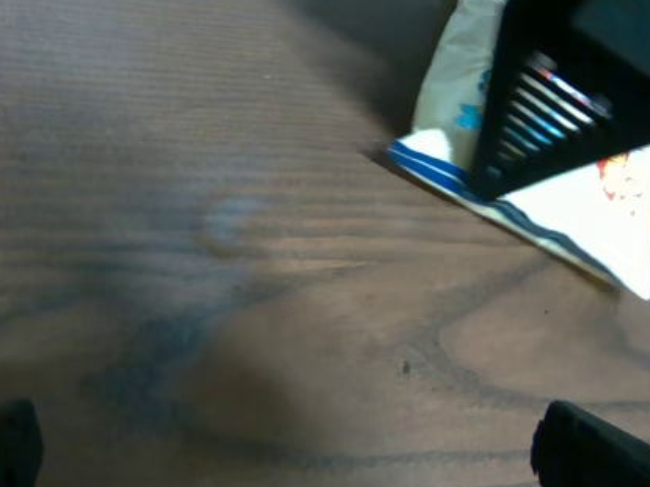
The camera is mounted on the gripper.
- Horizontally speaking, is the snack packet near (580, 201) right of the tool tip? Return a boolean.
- True
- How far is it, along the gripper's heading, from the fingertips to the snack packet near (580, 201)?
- 144 mm.
